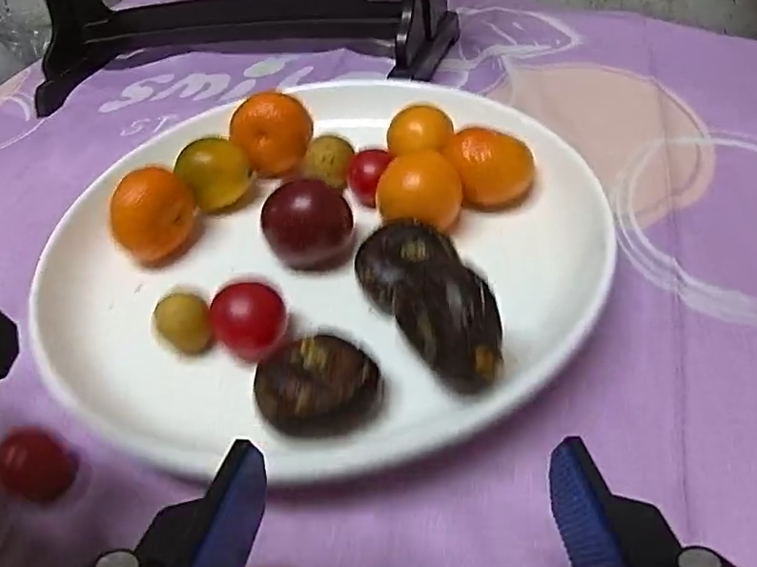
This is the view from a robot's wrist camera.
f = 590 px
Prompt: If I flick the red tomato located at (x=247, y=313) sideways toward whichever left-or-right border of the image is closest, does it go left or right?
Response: Left

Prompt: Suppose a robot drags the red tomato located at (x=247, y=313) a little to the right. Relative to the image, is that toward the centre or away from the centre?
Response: Toward the centre

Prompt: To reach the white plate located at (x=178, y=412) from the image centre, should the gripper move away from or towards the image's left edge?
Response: Towards

